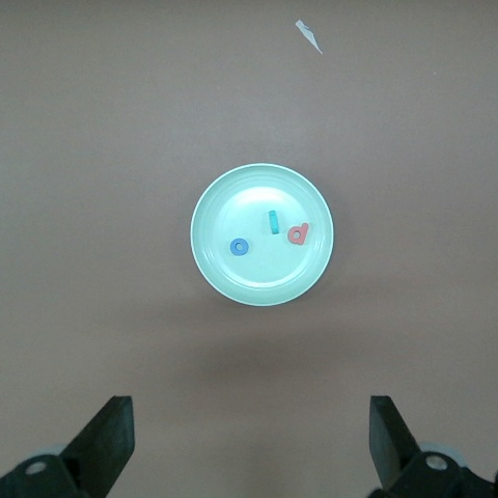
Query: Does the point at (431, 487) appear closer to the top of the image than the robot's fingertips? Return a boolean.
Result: False
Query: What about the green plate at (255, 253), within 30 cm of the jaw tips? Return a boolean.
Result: False
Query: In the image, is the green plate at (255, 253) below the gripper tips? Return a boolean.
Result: False
